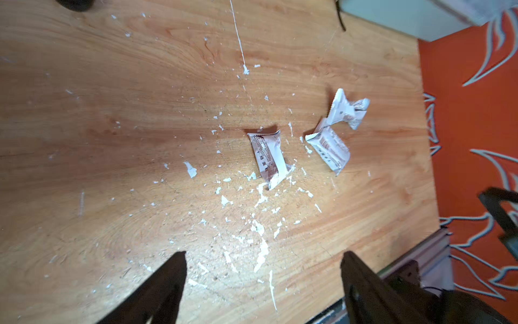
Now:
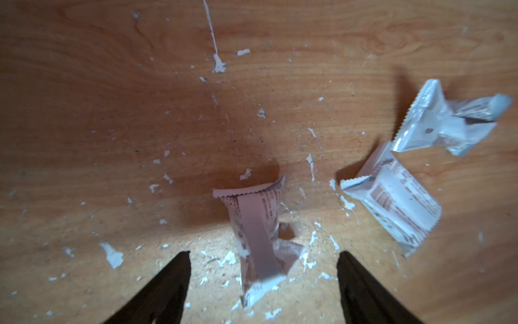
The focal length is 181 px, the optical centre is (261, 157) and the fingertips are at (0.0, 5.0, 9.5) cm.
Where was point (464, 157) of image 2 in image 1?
[357, 131]
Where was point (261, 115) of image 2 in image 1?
[266, 99]
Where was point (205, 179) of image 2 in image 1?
[240, 130]
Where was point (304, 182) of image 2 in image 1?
[288, 137]
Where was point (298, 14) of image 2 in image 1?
[281, 51]
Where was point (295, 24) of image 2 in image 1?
[280, 56]
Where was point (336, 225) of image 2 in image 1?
[304, 161]
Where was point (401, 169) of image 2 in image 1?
[331, 130]
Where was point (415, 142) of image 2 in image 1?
[336, 118]
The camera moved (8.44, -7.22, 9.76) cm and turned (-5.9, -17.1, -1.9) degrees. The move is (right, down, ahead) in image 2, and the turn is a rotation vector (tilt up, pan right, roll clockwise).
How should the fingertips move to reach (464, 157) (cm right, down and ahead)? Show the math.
In image 1: (357, 131)
Lens distortion: small, but non-square pixels can throw off triangulation
Depth by eye ≈ 18.2 cm
Right of the camera = (x − centre x) × depth ÷ focal length = (464 − 261) × 18.2 ÷ 181 = 20.4 cm
Down from the camera = (y − centre y) × depth ÷ focal length = (157 − 157) × 18.2 ÷ 181 = 0.0 cm
From the fingertips = (right, down, depth) − fingertips = (20.4, 0.0, 18.2) − (0.0, 5.0, 9.5) = (20.4, -5.0, 8.7) cm
Is that point where the fingertips would close? no
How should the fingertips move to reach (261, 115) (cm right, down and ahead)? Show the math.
In image 1: (266, 99)
Lens distortion: small
Without the rotation = (266, 99) rotated by (5.9, 17.1, 1.9) degrees = (326, 75)
Shift in x = 326 − 261 = 65 px
Pixels from centre = 326 − 261 = 65 px
Depth = (focal length × move right − pixels from centre × move ahead) ÷ shift = (181 × 8.44 − 65 × 9.76) ÷ 65 = (1527.64 − 634.4) ÷ 65 = 893.24 ÷ 65 = 13.7 cm
Right of the camera ≈ 0.0 cm
Down from the camera ≈ -3.0 cm
From the fingertips = (right, down, depth) − fingertips = (0.0, -3.0, 13.7) − (0.0, 5.0, 9.5) = (0.0, -8.0, 4.2) cm
Is that point where the fingertips would close? no
